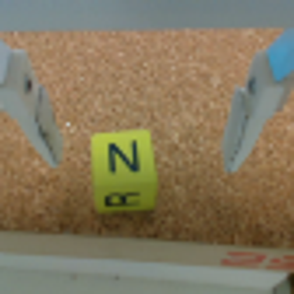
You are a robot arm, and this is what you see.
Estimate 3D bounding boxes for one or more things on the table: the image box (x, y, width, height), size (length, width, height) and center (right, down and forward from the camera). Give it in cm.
yellow letter cube: [91, 130, 67, 84]; [3.7, 3.5, 3.7]; [-1.4, 1.6, 22.1] cm

